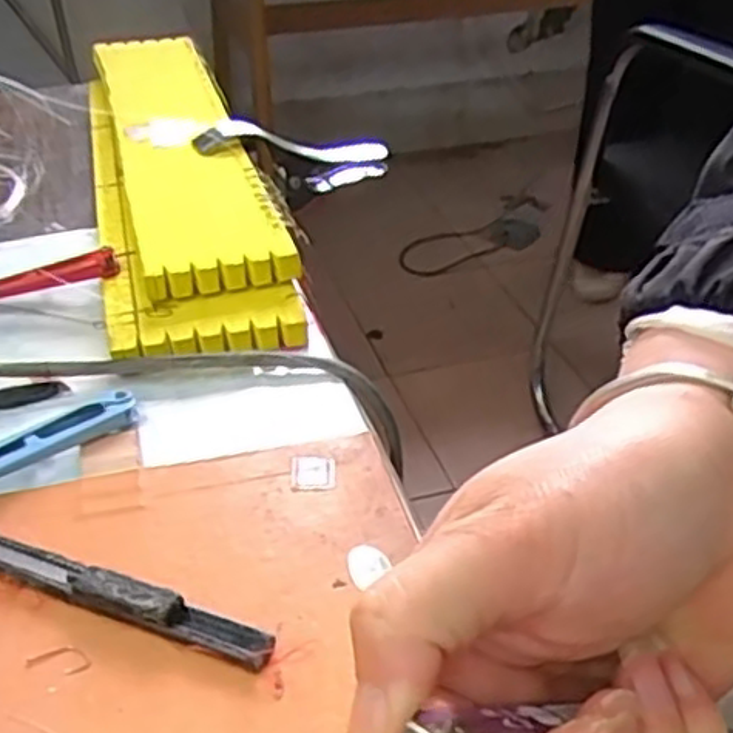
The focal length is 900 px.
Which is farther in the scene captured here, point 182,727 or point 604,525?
point 182,727

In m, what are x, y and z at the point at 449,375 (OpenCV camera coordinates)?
(0.133, 0.016, 1.455)

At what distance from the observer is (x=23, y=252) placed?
0.446m

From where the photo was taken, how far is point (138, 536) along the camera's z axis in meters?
0.280

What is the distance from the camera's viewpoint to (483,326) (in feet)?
5.490

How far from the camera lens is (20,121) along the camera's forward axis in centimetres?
56.3

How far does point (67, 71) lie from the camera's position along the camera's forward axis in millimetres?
1918

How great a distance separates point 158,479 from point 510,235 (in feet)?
5.324

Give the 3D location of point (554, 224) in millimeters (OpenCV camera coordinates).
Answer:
(375, -281, 1838)

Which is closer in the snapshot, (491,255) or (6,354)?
(6,354)

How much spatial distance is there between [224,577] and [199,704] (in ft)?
0.144

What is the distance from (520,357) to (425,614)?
1.349 metres

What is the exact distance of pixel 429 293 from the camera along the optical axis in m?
1.715

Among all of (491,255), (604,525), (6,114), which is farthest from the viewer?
(491,255)

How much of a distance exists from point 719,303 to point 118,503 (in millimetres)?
191

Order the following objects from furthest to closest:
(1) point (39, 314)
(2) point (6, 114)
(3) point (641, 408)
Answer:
(2) point (6, 114) → (1) point (39, 314) → (3) point (641, 408)

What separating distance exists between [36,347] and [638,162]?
1.016 m

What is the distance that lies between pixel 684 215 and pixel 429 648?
18.6cm

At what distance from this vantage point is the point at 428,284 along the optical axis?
1.727 m

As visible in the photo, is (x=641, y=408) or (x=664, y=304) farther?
(x=664, y=304)

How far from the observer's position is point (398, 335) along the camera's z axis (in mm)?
1609

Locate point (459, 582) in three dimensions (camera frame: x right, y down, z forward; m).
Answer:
(0.018, 0.042, 0.172)

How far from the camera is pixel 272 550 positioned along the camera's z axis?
0.906ft
